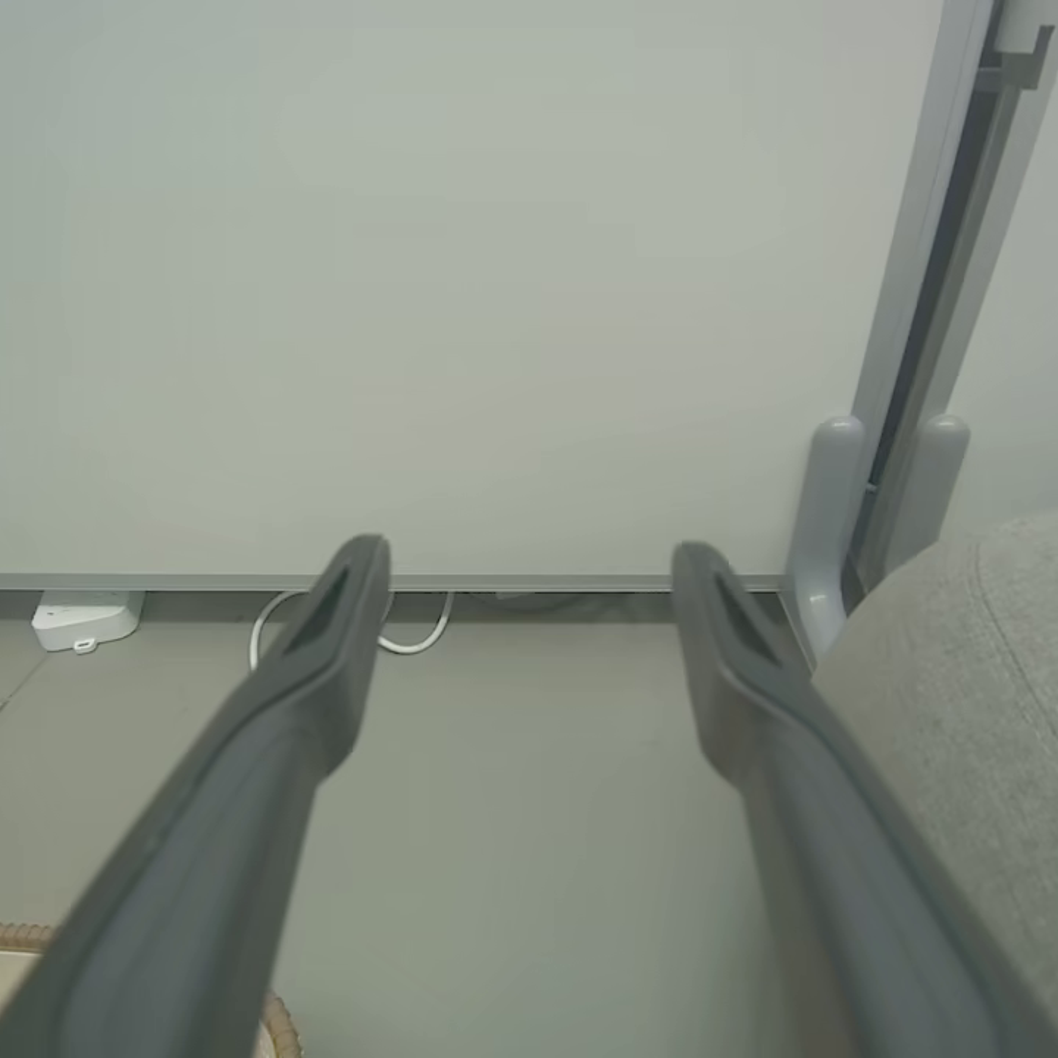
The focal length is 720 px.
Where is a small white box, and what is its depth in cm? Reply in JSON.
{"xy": [80, 619], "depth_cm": 71.1}
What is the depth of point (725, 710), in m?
0.080
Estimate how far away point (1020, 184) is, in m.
0.453
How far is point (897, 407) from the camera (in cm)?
56.2
